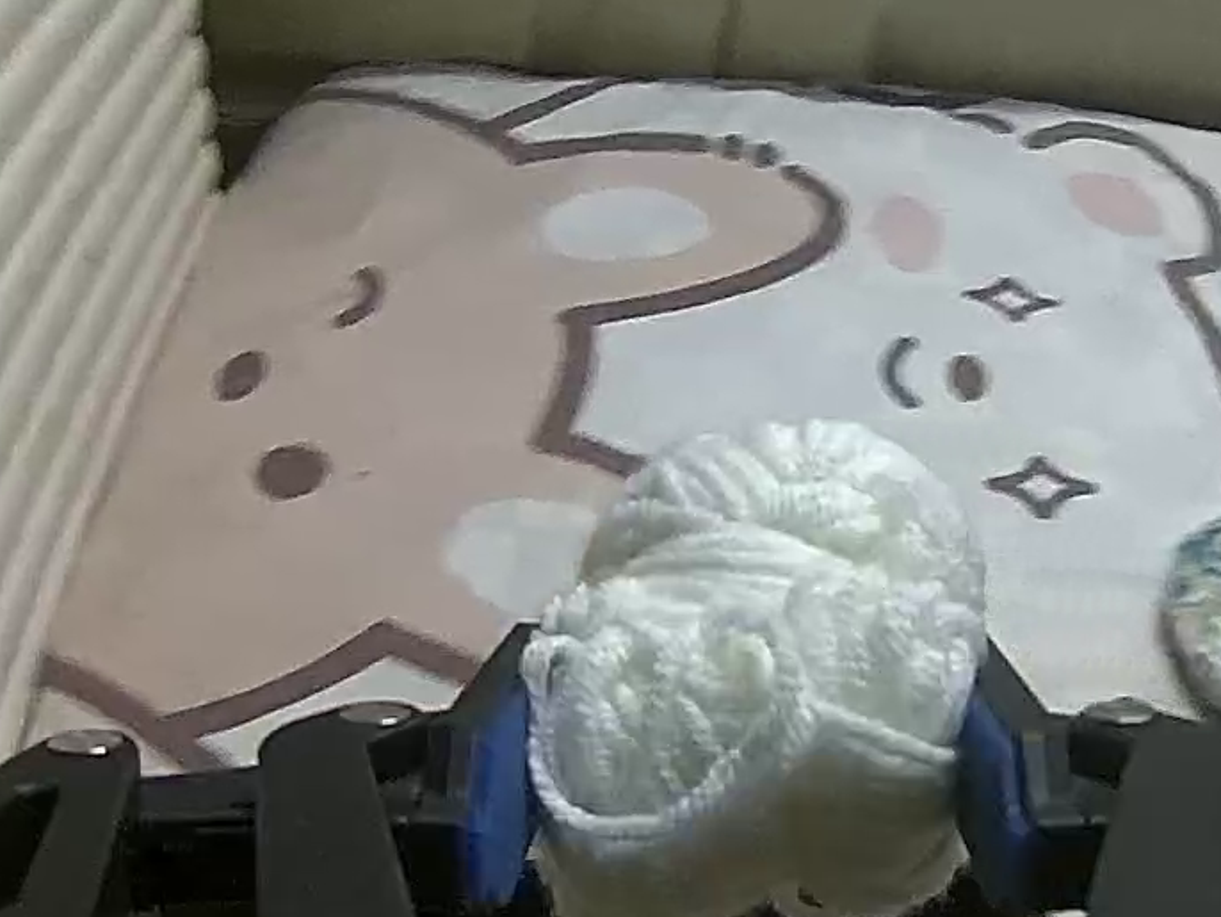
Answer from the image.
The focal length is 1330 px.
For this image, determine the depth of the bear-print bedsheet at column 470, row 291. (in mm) Maybe 489 millimeters.
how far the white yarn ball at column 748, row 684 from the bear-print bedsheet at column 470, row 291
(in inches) Close to 15.1 inches.
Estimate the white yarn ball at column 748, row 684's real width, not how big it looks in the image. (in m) I'd estimate 0.044 meters.
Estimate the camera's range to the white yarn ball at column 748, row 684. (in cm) 12.4 centimeters or so.
